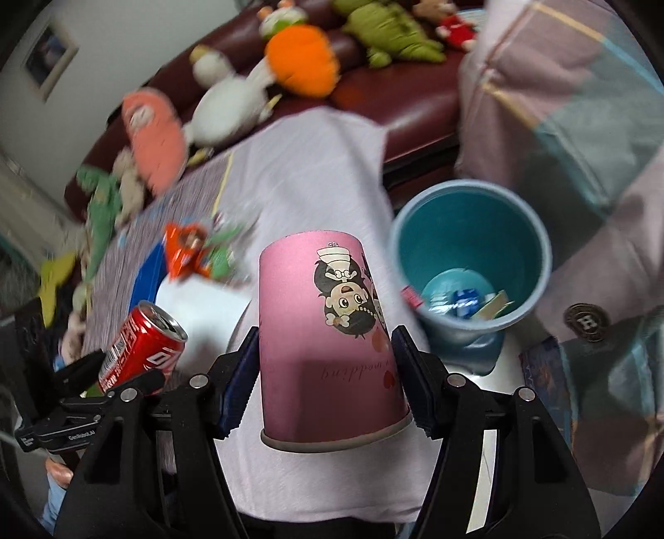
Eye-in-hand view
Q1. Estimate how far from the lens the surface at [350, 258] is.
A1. 4.4 inches.

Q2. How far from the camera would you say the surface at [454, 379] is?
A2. 2.8 inches.

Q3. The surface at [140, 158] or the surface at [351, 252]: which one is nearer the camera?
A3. The surface at [351, 252].

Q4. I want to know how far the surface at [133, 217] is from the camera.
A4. 30.1 inches.

